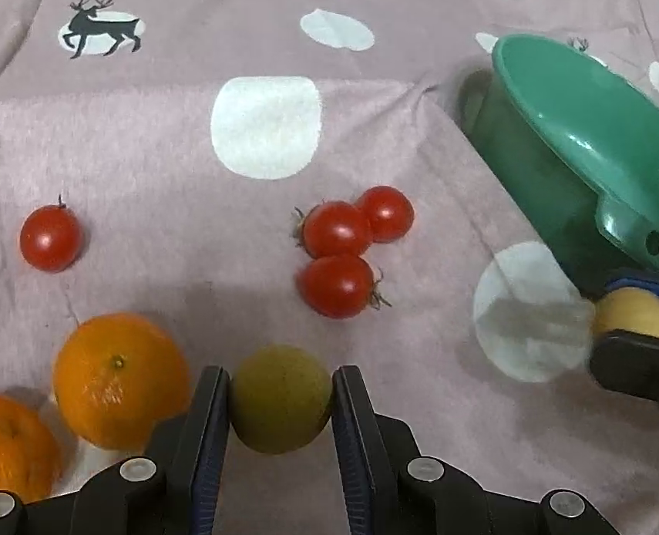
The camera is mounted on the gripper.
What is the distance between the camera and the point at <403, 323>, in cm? around 21.5 centimeters
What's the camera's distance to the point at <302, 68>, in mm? around 324 millimeters
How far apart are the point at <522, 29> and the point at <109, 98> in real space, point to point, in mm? around 536 millimeters
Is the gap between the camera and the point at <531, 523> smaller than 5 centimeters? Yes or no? no
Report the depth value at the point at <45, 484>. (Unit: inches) around 4.5 inches
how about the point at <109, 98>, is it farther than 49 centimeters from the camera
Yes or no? no
